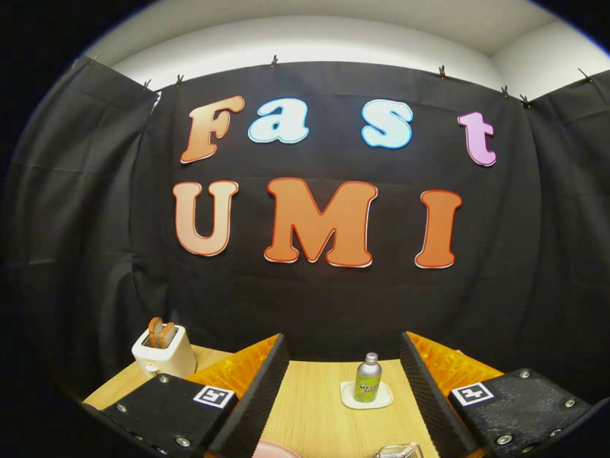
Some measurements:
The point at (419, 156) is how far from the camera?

74.7 cm

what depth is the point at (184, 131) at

88.0 cm

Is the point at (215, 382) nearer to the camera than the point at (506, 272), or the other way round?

The point at (215, 382)

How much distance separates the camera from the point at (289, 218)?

81.1 cm

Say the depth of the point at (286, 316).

83.6 cm

